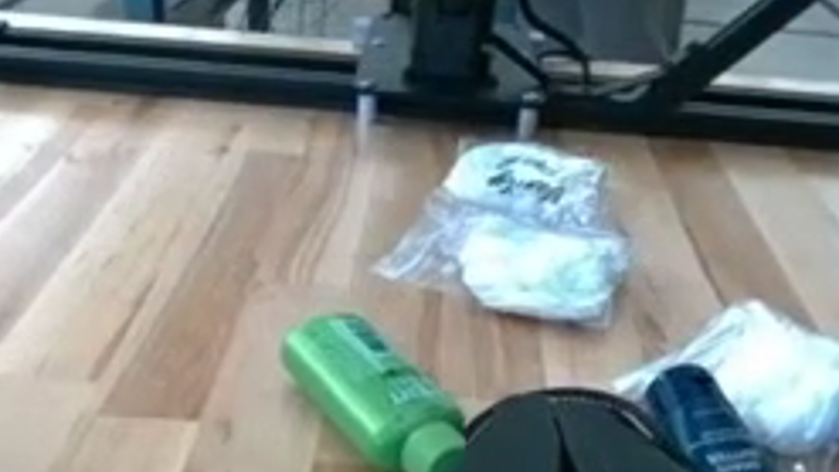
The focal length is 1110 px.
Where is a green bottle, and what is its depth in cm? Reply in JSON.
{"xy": [395, 415], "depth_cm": 38.0}
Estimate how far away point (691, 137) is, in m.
0.751
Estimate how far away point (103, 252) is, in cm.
53.1
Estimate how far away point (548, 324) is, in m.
0.501
